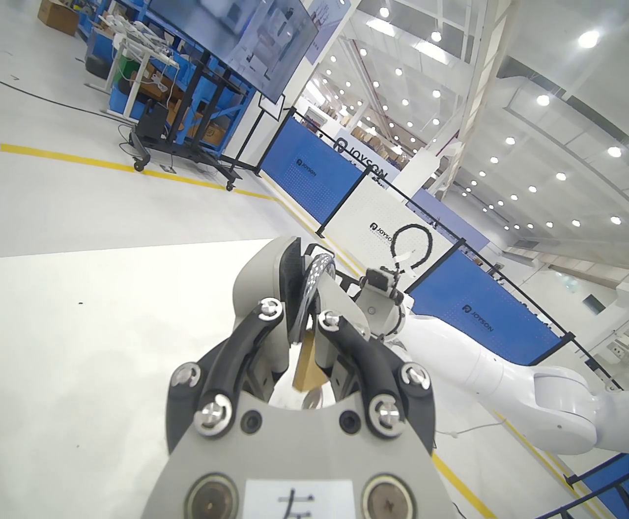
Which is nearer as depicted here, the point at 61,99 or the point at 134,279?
the point at 134,279

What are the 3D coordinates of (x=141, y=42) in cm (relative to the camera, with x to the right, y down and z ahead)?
(-156.0, -206.1, 202.8)

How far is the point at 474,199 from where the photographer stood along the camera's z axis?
6397 millimetres

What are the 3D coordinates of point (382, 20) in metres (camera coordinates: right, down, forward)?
(1.371, -4.277, 3.915)

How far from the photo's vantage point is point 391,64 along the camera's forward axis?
4.911 metres

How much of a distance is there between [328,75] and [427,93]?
260.2cm

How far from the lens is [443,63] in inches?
146.86

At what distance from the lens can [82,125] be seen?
69.54 inches

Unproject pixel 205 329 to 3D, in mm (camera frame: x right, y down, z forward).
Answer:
(-164, 115, 381)

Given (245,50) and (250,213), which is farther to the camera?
(250,213)

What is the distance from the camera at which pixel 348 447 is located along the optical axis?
5.8 cm

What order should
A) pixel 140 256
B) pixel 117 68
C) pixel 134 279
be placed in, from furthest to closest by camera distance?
pixel 117 68, pixel 140 256, pixel 134 279

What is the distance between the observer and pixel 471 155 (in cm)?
572.1

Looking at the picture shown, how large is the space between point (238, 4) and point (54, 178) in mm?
1743

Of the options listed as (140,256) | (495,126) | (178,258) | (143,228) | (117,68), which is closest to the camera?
(140,256)

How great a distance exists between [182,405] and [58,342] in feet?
1.002

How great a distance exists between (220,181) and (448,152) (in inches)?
205.78

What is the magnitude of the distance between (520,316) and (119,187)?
375.9 centimetres

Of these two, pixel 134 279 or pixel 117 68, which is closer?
pixel 134 279

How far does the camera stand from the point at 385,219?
286.0cm

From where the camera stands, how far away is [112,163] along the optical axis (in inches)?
66.17

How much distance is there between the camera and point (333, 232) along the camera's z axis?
3198 millimetres

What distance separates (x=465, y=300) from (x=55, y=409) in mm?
3127
